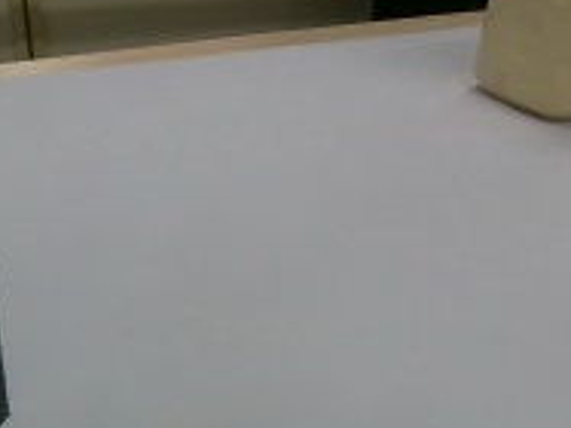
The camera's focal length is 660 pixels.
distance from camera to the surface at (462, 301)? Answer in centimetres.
25.6 centimetres
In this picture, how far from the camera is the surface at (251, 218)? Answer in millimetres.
295 millimetres
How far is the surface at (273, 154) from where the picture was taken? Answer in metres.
0.352 metres
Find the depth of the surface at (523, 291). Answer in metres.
0.265 metres
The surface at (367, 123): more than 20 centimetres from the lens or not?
Yes
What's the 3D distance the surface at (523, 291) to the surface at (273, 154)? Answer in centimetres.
14.7 centimetres
